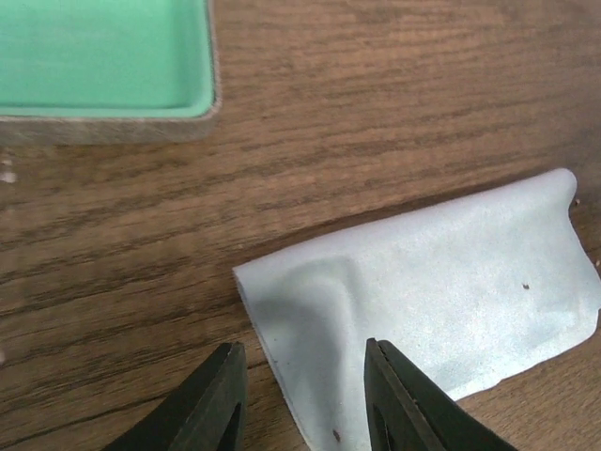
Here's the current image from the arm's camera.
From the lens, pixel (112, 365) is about 10 cm away.
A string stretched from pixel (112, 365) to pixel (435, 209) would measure 12 cm.
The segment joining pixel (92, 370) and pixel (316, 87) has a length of 11 cm.
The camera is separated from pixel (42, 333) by 10 cm.
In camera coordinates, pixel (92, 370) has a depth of 10 cm.
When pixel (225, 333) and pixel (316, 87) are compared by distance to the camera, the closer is pixel (225, 333).
